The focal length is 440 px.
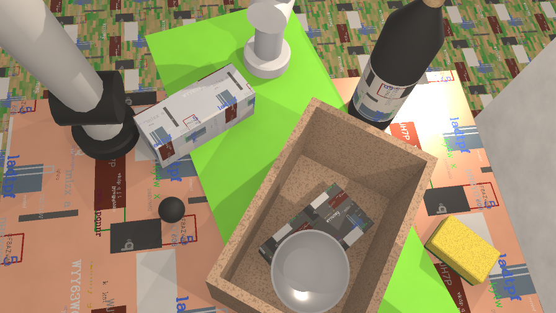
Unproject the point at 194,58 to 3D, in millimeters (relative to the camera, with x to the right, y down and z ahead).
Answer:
(-163, -191, 863)

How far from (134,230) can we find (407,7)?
0.536 m

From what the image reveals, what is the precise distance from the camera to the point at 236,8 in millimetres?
1757

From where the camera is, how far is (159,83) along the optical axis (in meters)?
1.583

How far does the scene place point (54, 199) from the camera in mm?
727

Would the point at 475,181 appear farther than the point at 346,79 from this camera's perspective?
No

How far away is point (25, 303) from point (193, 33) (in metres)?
0.560

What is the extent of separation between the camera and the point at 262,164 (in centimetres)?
78.3

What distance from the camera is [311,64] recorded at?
881 mm

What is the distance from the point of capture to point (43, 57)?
0.475m

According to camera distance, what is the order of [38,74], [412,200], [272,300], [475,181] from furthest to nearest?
[475,181]
[272,300]
[412,200]
[38,74]

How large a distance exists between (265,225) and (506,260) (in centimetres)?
41.4

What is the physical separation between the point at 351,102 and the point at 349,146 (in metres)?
0.154

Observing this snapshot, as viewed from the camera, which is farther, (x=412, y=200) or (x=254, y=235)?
(x=254, y=235)

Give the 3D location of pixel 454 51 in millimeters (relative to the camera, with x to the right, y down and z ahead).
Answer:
(706, -421, 1765)

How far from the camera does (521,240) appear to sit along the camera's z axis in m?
1.030

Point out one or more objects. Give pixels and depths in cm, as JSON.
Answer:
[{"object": "bowl", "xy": [309, 271], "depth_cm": 66.3}, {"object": "ball", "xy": [171, 209], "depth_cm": 69.5}, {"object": "box", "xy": [195, 114], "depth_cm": 72.7}, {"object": "sponge", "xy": [462, 250], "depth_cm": 71.7}]

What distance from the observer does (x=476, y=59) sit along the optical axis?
1.757 meters
